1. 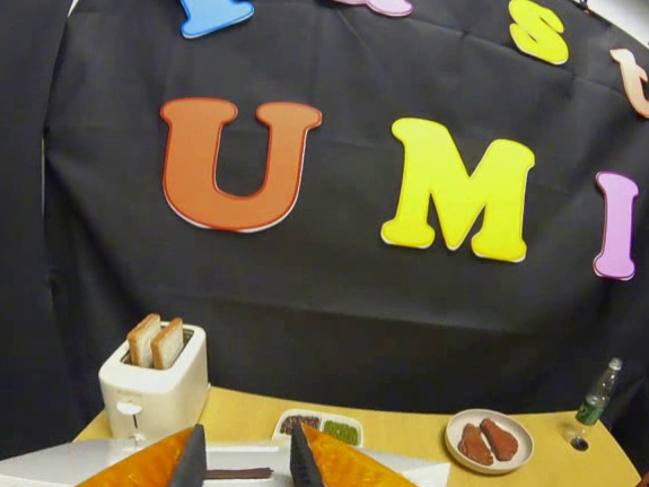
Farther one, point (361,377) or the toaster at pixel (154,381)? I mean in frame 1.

point (361,377)

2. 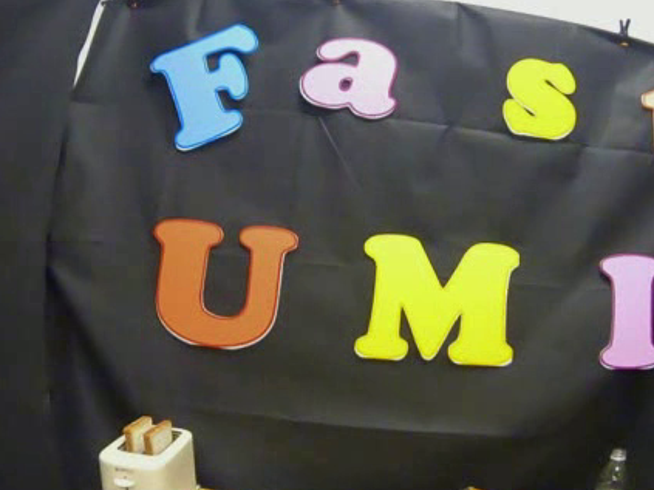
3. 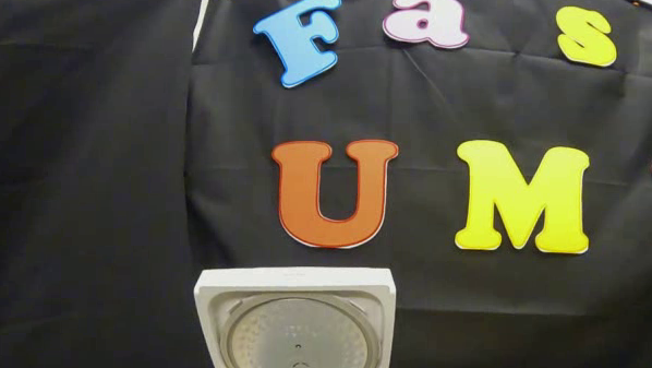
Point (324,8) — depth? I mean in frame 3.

roughly 34.8 in

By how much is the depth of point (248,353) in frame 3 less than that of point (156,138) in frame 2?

27.4 in

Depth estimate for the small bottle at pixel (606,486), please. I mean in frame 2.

roughly 26.4 in

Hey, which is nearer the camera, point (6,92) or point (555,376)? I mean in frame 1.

point (6,92)

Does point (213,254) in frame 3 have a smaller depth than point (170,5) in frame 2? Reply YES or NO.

YES

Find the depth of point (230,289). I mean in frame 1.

roughly 25.8 in

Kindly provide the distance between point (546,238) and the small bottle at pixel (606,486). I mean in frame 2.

roughly 23.1 in

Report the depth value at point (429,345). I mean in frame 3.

roughly 28.4 in

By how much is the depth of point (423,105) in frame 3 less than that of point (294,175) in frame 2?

9.4 in

